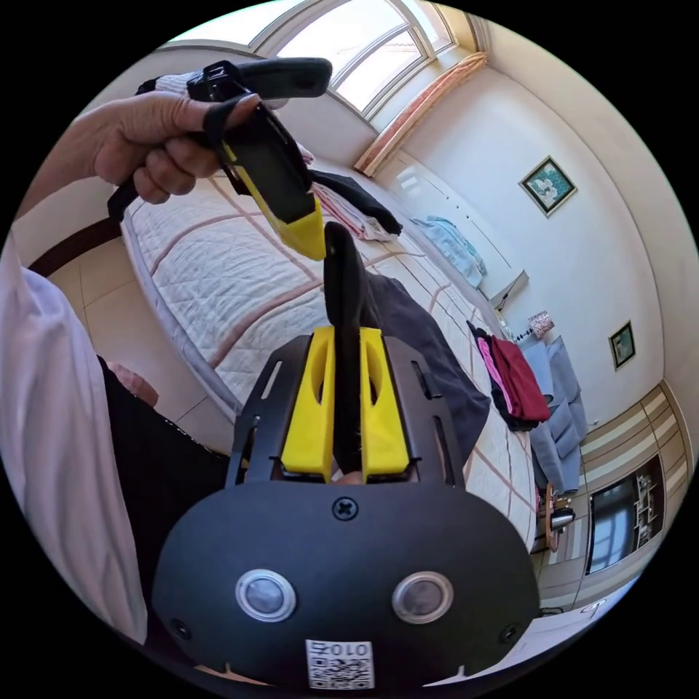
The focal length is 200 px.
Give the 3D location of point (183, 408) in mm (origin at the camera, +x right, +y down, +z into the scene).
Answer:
(-605, 193, 591)

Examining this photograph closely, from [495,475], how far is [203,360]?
57.4 cm

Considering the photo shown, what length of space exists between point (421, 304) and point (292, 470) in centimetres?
54.0

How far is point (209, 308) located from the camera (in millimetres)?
227

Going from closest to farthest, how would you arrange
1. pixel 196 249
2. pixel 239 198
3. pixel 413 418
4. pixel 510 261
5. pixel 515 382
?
1. pixel 413 418
2. pixel 196 249
3. pixel 239 198
4. pixel 515 382
5. pixel 510 261

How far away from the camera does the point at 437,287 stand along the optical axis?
2.440 ft

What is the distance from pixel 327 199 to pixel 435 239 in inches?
59.52

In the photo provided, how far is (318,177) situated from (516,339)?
2.67 metres

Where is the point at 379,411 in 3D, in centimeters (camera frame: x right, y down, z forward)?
(1.2, 2.1, 7.6)

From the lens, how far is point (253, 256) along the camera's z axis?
262mm

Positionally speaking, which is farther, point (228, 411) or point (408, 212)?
point (408, 212)

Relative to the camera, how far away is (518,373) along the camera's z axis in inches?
22.08

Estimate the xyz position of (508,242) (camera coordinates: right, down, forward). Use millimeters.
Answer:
(1781, -1250, 1623)

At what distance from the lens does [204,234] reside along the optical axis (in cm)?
23.6

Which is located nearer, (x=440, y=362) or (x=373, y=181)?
(x=440, y=362)

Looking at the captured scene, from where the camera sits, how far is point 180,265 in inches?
8.76

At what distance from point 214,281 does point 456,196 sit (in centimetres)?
259.2

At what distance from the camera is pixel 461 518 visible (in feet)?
0.14

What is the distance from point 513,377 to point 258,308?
746mm

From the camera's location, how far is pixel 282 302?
9.84 inches

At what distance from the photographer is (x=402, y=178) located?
5.887ft

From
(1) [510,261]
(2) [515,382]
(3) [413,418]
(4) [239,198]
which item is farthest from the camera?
(1) [510,261]

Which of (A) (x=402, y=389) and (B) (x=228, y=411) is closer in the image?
(A) (x=402, y=389)
